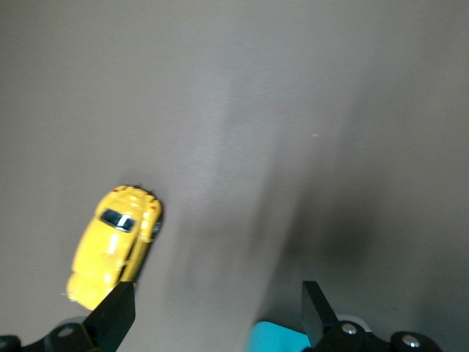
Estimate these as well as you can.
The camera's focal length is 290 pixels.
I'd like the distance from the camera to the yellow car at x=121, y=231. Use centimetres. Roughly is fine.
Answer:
21
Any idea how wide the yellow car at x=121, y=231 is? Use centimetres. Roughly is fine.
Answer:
5
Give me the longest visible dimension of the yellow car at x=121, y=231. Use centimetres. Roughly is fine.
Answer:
10
